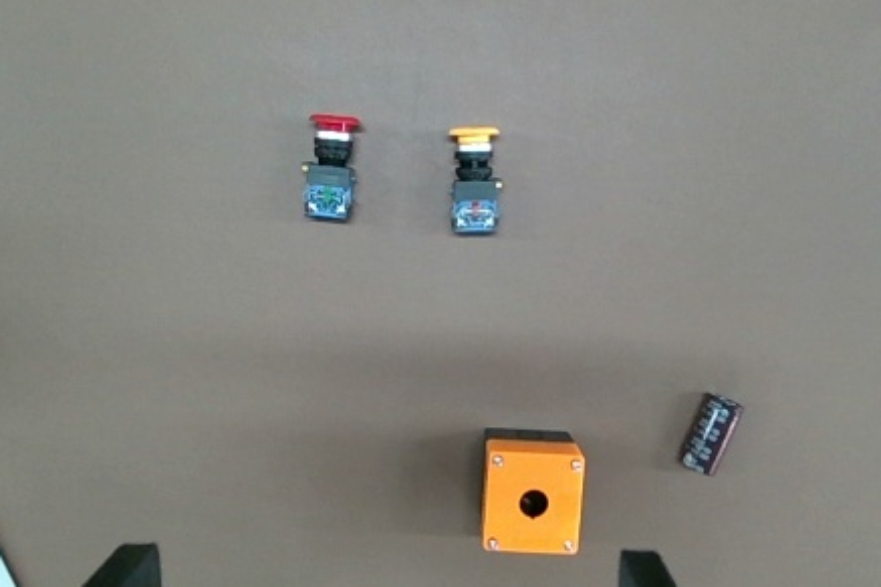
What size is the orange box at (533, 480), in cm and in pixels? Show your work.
Physical span ≈ 9.0 cm
Edge pixels: (530, 551), (536, 432)
Apparent span = √((536 - 530)² + (551 - 432)²) = 119 px
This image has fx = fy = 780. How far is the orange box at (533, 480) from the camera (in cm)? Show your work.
Depth = focal length × physical span / apparent span = 780 × 9.0 / 119 = 59.0 cm
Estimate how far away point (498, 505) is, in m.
0.589
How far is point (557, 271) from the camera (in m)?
0.628
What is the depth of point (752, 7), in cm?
60.6
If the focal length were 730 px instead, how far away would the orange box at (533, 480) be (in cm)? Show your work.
Depth = focal length × physical span / apparent span = 730 × 9.0 / 119 = 55.2 cm
